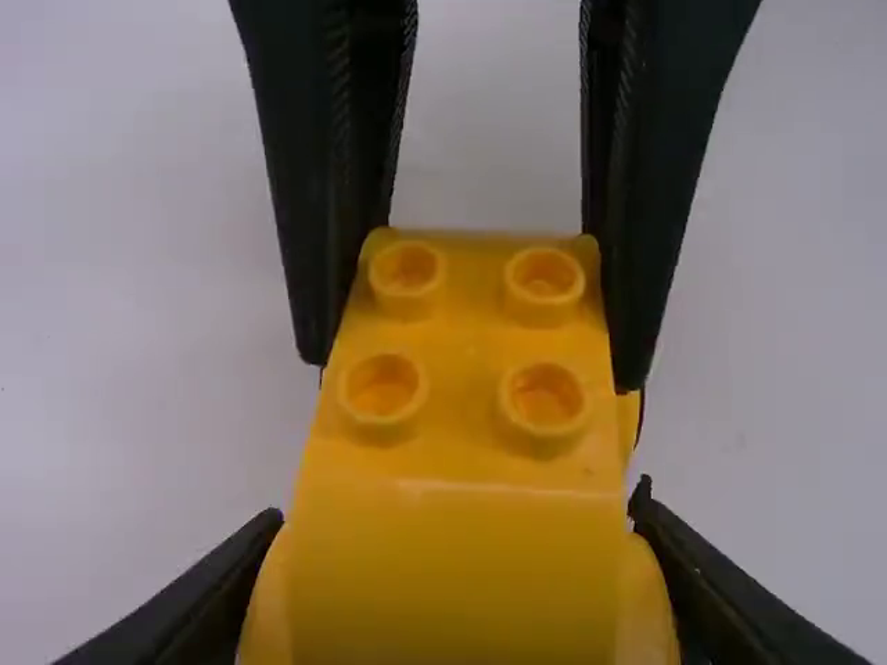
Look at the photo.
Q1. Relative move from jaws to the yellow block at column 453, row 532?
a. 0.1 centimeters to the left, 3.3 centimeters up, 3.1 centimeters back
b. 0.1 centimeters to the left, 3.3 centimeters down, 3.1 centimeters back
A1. a

